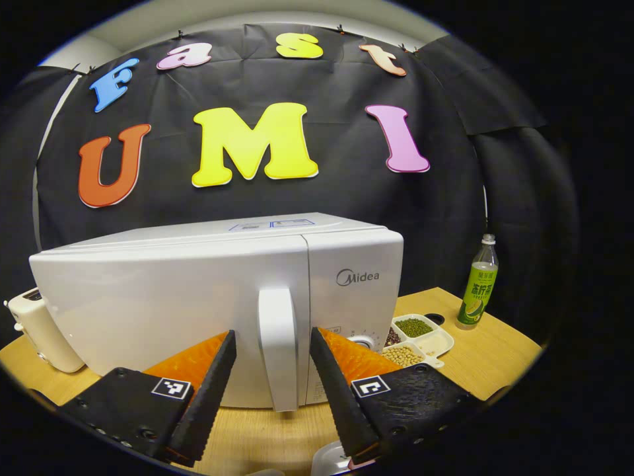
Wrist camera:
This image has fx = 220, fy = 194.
> Please give distance of the microwave oven at (223, 291) from the control panel at (355, 284). Report lengths in cm. Format: JSON
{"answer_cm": 8.8}
> Please give distance of the upright door handle at (277, 344) from pixel (161, 375). Report lengths in cm. Format: JSON
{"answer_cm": 6.7}
> Please give distance of pixel (374, 251) from pixel (323, 185). Report lengths in cm. Format: JSON
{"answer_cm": 44.0}
> Please give distance of pixel (409, 287) from pixel (171, 94). Report lengths in cm. Format: JSON
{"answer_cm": 104.2}
> Please give distance of pixel (327, 94) from pixel (159, 317). Report lengths in cm. Format: JSON
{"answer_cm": 74.5}
